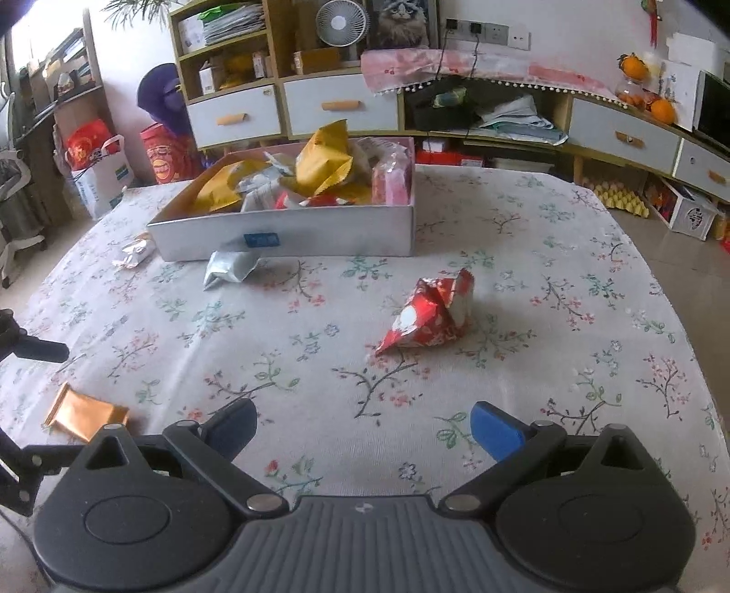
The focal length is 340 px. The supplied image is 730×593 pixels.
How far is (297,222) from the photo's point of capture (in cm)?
25.5

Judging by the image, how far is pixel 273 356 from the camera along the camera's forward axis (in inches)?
8.17

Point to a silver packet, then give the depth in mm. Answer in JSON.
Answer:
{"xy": [230, 269], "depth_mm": 247}

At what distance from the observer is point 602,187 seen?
984 millimetres

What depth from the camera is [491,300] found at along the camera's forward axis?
0.754ft

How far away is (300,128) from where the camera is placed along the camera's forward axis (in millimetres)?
979

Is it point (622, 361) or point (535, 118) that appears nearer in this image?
point (622, 361)

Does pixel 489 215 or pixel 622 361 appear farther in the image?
pixel 489 215

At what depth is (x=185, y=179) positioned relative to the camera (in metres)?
1.232

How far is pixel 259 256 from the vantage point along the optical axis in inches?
10.25

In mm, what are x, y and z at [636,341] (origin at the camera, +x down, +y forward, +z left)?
(14, 192, -199)

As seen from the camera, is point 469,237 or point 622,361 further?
point 469,237

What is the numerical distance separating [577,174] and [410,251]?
3.518 ft

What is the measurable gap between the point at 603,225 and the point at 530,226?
0.106 m

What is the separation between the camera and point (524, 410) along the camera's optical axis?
0.555 feet

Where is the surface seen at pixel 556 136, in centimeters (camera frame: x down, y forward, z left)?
(-57.8, 81.4, -58.9)

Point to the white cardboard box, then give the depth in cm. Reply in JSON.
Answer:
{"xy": [319, 232], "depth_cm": 26.0}

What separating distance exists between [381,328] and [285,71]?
3.583 ft

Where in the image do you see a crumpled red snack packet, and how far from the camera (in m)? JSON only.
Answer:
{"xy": [429, 314], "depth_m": 0.181}

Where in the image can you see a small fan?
(342, 23)

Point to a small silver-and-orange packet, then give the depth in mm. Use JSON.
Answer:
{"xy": [135, 251], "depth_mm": 314}

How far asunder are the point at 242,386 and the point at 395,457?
0.099 m
